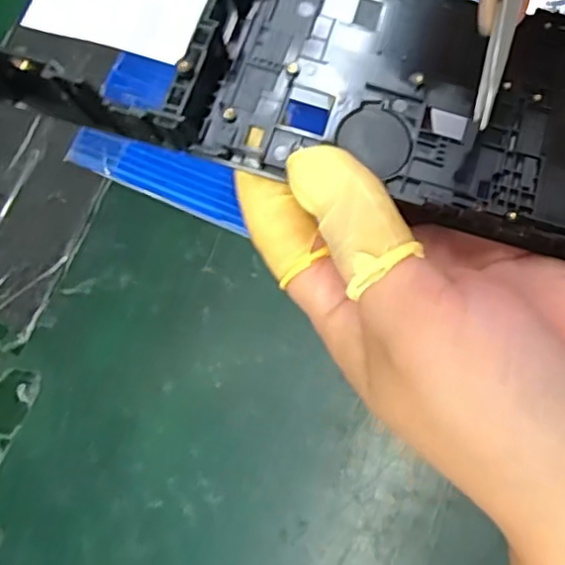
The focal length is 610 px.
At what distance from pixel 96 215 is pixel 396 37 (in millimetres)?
160

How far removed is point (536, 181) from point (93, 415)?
19.6cm

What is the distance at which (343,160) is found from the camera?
0.479 ft

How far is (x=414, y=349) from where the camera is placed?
0.446ft

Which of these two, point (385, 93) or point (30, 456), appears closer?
point (385, 93)

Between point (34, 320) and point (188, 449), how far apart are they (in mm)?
83

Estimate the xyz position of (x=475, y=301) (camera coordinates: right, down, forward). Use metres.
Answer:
(0.043, 0.004, 0.136)

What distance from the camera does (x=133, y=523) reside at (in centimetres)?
27.3

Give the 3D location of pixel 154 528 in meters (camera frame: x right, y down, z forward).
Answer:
(-0.042, 0.085, 0.271)

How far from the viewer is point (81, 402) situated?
0.28 m

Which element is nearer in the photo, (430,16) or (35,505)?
(430,16)

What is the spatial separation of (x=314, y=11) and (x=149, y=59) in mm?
116

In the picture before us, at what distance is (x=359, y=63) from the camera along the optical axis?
17.4 cm

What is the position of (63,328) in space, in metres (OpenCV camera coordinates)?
(-0.084, 0.013, 0.285)

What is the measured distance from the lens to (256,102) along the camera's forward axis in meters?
0.17

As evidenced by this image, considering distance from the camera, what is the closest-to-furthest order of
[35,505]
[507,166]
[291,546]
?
[507,166], [291,546], [35,505]

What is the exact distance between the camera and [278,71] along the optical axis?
17.5cm

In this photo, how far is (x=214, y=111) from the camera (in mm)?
175

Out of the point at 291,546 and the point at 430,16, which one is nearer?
the point at 430,16

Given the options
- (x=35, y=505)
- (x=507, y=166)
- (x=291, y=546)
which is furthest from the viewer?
(x=35, y=505)

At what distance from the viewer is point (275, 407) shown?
0.26 metres

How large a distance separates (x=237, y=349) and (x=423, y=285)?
14.1 cm
